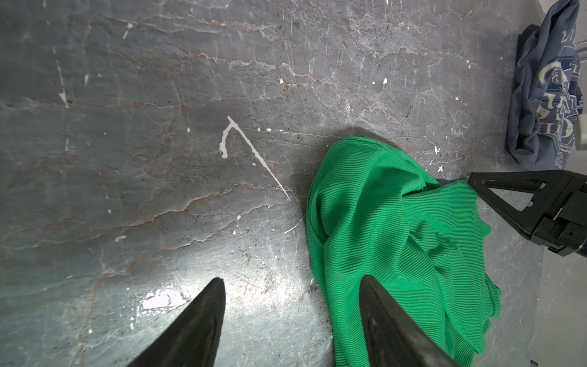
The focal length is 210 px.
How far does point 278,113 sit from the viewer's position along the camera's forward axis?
150 millimetres

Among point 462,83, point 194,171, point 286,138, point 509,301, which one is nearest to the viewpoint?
point 194,171

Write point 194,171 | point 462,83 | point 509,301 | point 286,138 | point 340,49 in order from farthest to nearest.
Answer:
point 509,301 > point 462,83 > point 340,49 > point 286,138 > point 194,171

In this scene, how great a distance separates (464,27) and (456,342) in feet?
1.208

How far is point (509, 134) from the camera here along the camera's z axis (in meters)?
0.344

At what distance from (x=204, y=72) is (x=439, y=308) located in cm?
27.9

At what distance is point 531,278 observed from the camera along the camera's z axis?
451mm

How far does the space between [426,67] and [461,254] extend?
0.203 meters

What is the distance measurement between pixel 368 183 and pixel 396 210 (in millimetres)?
30

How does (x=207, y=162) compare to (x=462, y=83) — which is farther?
(x=462, y=83)

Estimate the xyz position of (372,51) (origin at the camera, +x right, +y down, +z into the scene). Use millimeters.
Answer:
(75, -110, 193)

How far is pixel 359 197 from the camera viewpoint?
168 mm

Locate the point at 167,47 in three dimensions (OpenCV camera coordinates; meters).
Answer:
(-0.071, -0.069, 0.117)

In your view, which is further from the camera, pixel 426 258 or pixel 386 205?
pixel 426 258

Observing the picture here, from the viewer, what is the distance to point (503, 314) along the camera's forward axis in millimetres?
382

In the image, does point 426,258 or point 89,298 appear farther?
point 426,258

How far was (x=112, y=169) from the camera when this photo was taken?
0.107 metres

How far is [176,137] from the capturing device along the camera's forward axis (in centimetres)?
12.1

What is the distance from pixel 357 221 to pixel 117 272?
15.2cm

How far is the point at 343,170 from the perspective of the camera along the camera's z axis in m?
0.157

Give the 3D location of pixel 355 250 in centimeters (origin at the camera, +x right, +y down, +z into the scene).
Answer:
(4.6, 5.0, 15.1)

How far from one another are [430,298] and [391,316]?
17.7 centimetres

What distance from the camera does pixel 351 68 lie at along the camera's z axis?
0.181 metres
